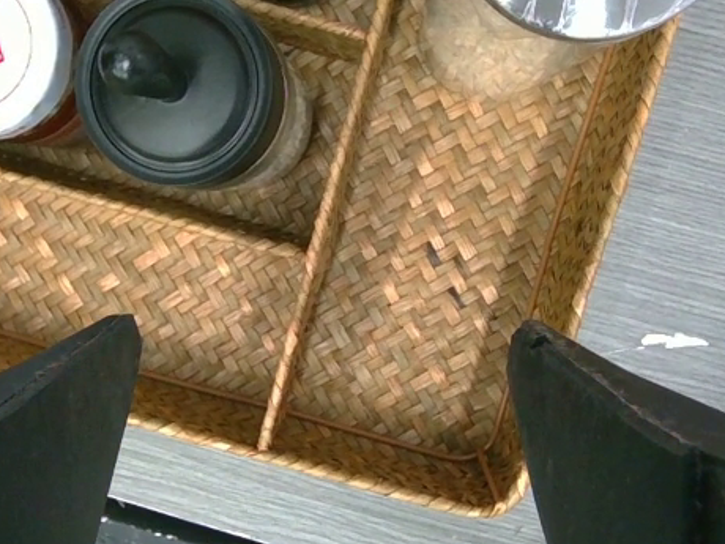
**dist point (640, 333) to point (565, 95)? Give it in centimeters. Round it.**
11

**Has point (316, 483) got more than 20 centimetres of space between it and the camera?**
Yep.

**From where this photo was taken, how far away is point (565, 95)? Give it in centimeters. Round it.**
30

**Given point (617, 516) and point (536, 103), return the one closer to the camera.**
point (617, 516)

**Where along the depth axis is point (424, 311), counting from the camera? Give it in centimeters. Round it.**
32

